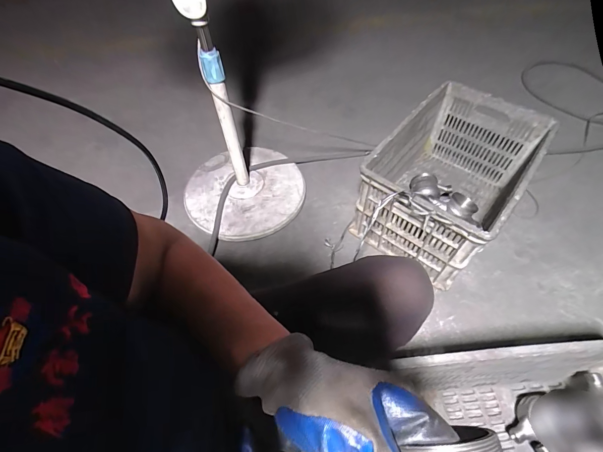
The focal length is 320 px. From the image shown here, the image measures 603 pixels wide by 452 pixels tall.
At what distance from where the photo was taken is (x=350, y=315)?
37.9cm

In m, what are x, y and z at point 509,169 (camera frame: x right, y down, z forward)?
(0.606, -0.165, 0.928)

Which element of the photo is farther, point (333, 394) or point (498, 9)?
point (498, 9)

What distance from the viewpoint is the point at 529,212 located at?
0.944 meters

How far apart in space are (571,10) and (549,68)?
0.203 m

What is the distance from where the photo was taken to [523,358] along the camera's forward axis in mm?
499

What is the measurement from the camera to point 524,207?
37.47 inches

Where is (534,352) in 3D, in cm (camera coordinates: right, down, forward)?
(36.0, 19.5, 49.3)

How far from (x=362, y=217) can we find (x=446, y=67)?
37.78 inches

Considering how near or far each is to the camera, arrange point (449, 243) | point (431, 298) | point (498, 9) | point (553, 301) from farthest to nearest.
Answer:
point (498, 9)
point (553, 301)
point (449, 243)
point (431, 298)

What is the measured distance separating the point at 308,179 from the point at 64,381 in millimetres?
971

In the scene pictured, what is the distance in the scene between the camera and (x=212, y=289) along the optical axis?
0.265 metres

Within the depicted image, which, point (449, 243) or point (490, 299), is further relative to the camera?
point (490, 299)

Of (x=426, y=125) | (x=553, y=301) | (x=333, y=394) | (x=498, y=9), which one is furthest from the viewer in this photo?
(x=498, y=9)

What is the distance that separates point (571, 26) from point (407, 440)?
1642 millimetres

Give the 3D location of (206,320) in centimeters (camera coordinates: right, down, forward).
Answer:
(-7.3, 7.2, 24.4)

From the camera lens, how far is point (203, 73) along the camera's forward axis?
678 mm

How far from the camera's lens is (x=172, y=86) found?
3.911 feet

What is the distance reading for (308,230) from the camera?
37.29 inches

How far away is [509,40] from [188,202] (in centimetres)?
141.4

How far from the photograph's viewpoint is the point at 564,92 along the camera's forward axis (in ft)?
3.846

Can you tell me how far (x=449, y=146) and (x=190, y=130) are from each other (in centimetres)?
94.1
